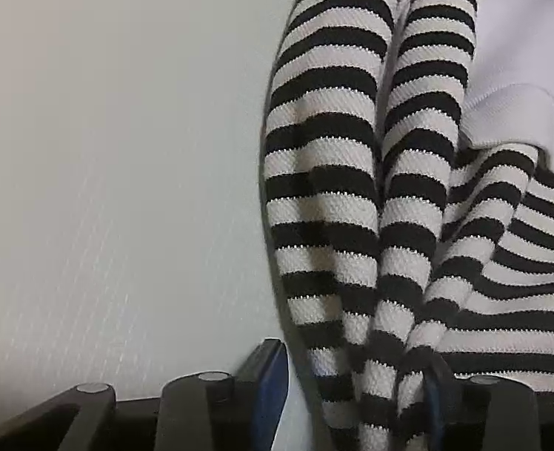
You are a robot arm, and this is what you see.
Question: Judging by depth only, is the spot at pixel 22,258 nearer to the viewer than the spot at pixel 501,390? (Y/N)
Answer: N

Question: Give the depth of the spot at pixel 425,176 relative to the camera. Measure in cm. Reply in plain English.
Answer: It's roughly 17.6 centimetres from the lens.

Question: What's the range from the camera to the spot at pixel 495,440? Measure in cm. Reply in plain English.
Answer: Its depth is about 7.6 centimetres.

